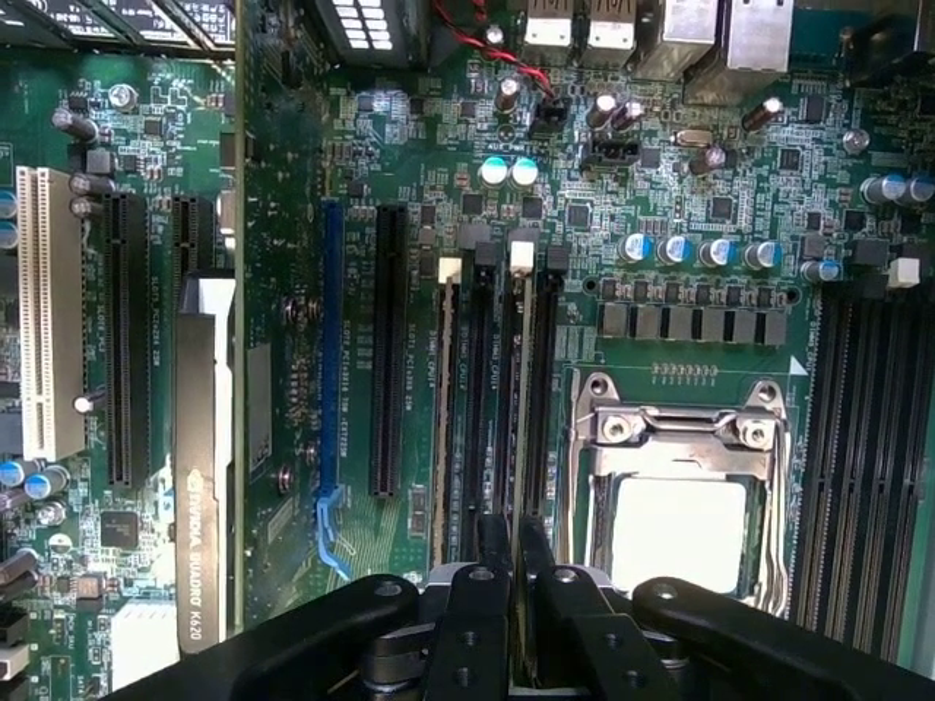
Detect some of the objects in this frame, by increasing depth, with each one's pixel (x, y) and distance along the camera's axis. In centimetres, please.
- green motherboard: [402, 250], 17.5 cm
- silver CPU: [697, 495], 18.3 cm

